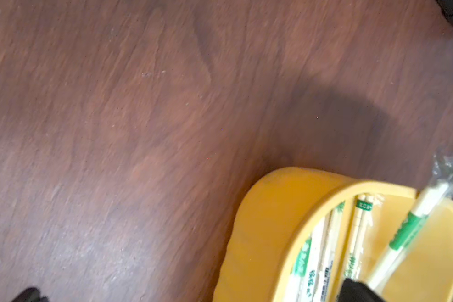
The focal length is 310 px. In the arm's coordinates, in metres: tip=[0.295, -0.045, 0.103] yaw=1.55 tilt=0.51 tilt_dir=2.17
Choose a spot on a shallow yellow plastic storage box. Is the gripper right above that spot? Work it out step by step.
Shallow yellow plastic storage box: at (291, 199)
Spot straight below the gripper: (134, 184)
Error right in the picture ≈ 0.073 m
Error up in the picture ≈ -0.005 m
Picture right, in the arm's axes = (cos(yaw), sin(yaw)) = (cos(1.55), sin(1.55)) = (0.021, 1.000)
Picture up, in the arm's axes = (-sin(yaw), cos(yaw)) = (-1.000, 0.021)
Move = error right × picture right + error up × picture up = 0.073 × (0.021, 1.000) + (-0.005) × (-1.000, 0.021) = (0.007, 0.073) m
Goal = tip + move = (0.295, -0.045) + (0.007, 0.073) = (0.302, 0.028) m
Length of the move = √(0.007² + 0.073²) = 0.073 m
Lined up (within 0.02 m)? 0.073 ≥ 0.02, so no
